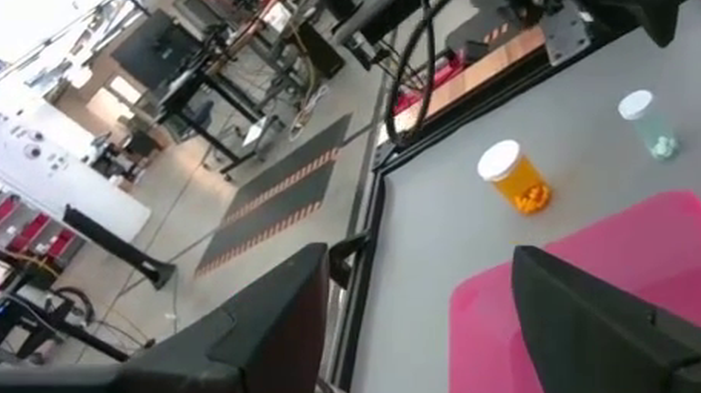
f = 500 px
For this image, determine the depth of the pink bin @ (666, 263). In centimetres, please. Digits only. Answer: 33.1
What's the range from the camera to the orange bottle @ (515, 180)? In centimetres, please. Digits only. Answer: 45.5
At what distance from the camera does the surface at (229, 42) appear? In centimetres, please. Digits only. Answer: 448.6
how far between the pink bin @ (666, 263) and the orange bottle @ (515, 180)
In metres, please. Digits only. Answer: 0.153
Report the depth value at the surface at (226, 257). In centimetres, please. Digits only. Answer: 356.8
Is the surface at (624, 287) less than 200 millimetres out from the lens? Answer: no
